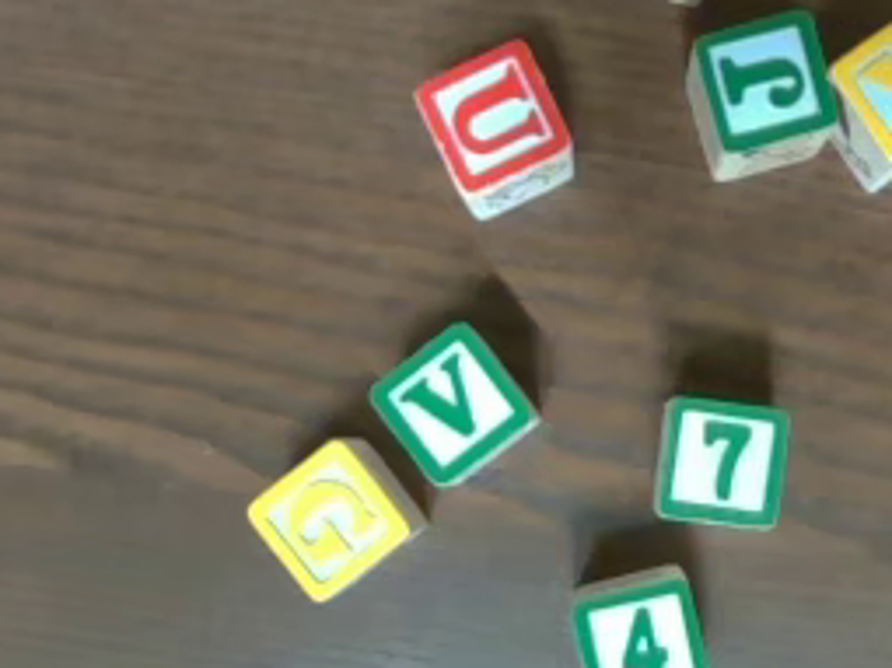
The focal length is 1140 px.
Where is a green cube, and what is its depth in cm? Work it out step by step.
Position in the image: (725, 442)
Edge pixels: (662, 456), (784, 469)
Apparent size = sqrt((784 - 662)^2 + (469 - 456)^2) = 123 px
Physical size ≈ 3.0 cm
Distance = focal length * physical size / apparent size = 1140 * 3.0 / 123 = 27.8 cm
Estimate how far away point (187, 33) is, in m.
0.306
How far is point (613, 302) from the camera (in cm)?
30.9
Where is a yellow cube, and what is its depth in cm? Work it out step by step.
Position in the image: (337, 515)
Edge pixels: (279, 559), (391, 475)
Apparent size = sqrt((391 - 279)^2 + (559 - 475)^2) = 140 px
Physical size ≈ 3.5 cm
Distance = focal length * physical size / apparent size = 1140 * 3.5 / 140 = 28.5 cm
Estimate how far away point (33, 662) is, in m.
0.310
